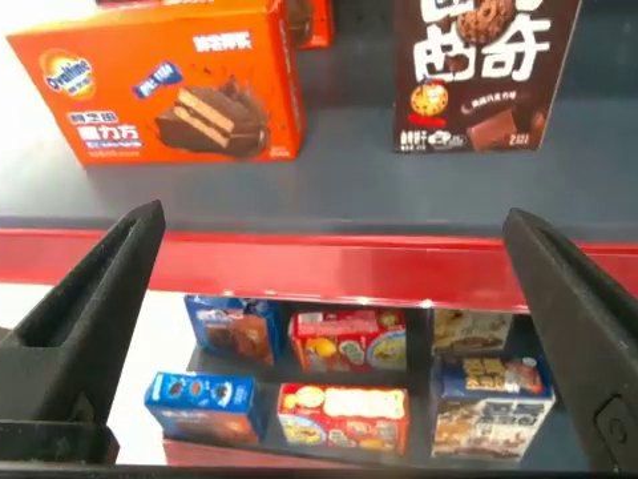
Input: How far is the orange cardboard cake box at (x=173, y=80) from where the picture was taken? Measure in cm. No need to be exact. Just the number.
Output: 26
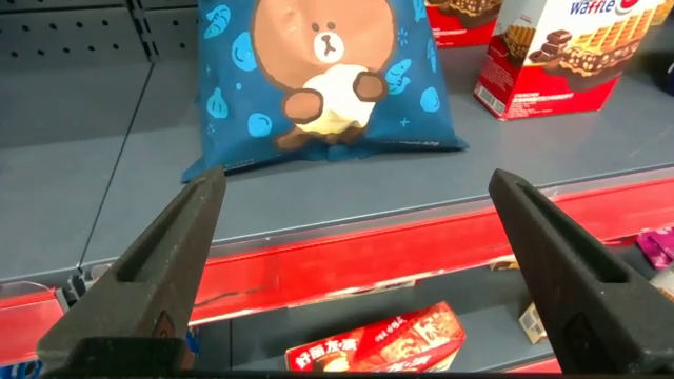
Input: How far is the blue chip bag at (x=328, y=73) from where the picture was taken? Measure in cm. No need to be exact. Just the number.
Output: 22
